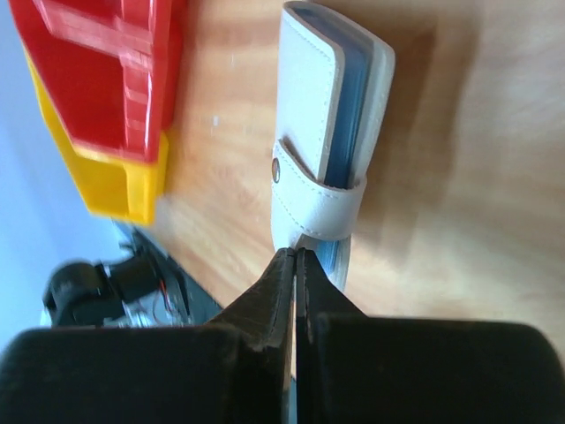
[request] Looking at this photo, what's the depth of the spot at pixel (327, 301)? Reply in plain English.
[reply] Relative to the camera, the spot at pixel (327, 301) sits at a depth of 8.8 centimetres.
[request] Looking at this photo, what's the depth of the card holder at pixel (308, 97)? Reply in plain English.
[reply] Relative to the camera, the card holder at pixel (308, 97) sits at a depth of 12.4 centimetres.
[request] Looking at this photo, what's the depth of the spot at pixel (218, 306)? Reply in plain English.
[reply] Relative to the camera, the spot at pixel (218, 306) sits at a depth of 42.8 centimetres.
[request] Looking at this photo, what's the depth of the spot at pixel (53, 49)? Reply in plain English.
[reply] Relative to the camera, the spot at pixel (53, 49) sits at a depth of 35.0 centimetres.
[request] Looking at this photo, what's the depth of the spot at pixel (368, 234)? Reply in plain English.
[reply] Relative to the camera, the spot at pixel (368, 234) sits at a depth of 18.1 centimetres.
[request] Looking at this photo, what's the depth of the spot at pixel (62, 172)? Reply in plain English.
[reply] Relative to the camera, the spot at pixel (62, 172) sits at a depth of 73.4 centimetres.
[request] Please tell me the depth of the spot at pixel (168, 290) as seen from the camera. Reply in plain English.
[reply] In this image, the depth of the spot at pixel (168, 290) is roughly 56.2 centimetres.
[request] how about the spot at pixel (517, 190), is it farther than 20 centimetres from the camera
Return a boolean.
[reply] False
